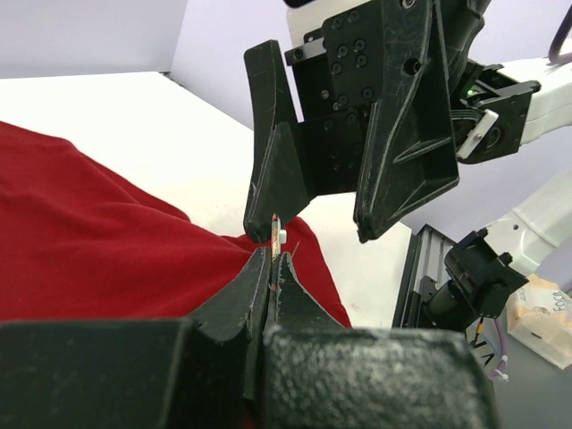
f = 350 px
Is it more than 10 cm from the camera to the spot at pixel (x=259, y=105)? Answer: yep
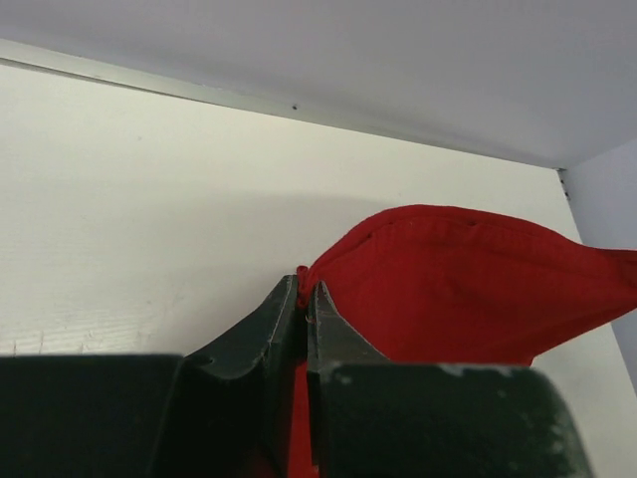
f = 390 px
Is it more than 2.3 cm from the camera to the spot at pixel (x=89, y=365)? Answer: yep
